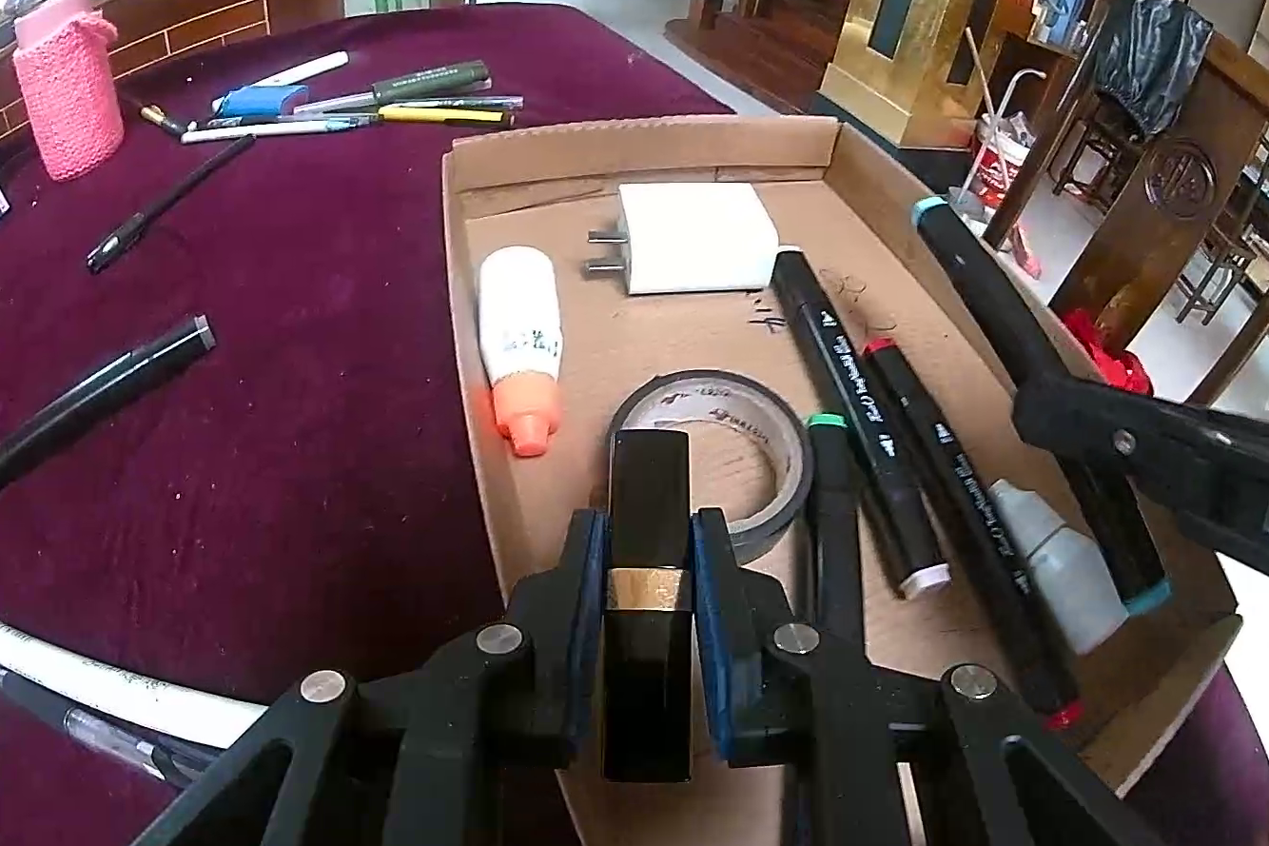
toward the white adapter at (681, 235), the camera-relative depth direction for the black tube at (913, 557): farther
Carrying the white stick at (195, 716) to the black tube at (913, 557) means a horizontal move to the right in the frame.
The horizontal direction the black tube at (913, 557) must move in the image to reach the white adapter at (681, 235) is left.
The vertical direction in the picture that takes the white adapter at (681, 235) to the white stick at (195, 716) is down.
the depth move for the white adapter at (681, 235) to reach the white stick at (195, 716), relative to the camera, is closer
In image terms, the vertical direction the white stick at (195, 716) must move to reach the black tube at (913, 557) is up.
